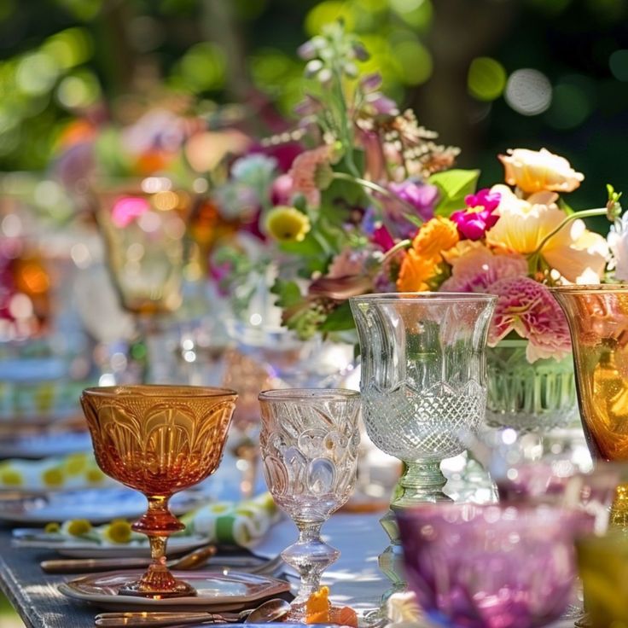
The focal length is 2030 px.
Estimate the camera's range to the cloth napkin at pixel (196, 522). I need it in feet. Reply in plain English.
The picture puts the cloth napkin at pixel (196, 522) at a depth of 5.0 ft.

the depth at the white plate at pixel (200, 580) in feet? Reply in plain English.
In this image, the depth of the white plate at pixel (200, 580) is roughly 4.4 ft.

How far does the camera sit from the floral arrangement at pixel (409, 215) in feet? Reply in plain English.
The depth at the floral arrangement at pixel (409, 215) is 5.0 ft.

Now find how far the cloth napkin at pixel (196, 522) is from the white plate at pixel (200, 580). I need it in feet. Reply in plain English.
The direct distance between the white plate at pixel (200, 580) and the cloth napkin at pixel (196, 522) works out to 0.6 ft.

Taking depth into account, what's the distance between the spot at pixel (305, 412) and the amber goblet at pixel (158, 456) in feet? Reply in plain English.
Measured in 3D, the distance from the spot at pixel (305, 412) to the amber goblet at pixel (158, 456) is 0.3 ft.

